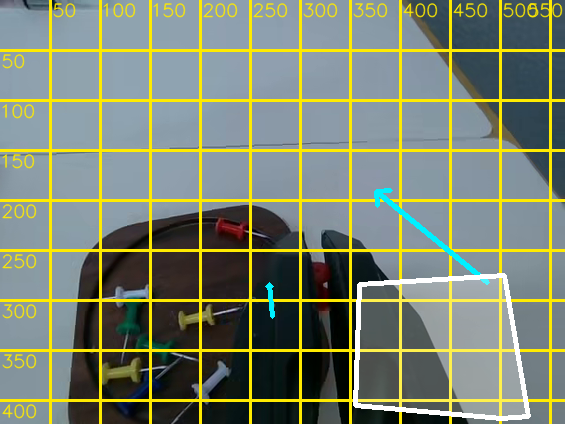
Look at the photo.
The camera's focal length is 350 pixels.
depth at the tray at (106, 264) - 166 mm
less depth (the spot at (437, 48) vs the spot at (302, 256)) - the spot at (302, 256)
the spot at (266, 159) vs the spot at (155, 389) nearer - the spot at (155, 389)
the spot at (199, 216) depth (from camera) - 186 mm
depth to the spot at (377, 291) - 67 mm
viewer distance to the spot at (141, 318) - 158 mm
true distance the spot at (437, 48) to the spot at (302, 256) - 350 mm
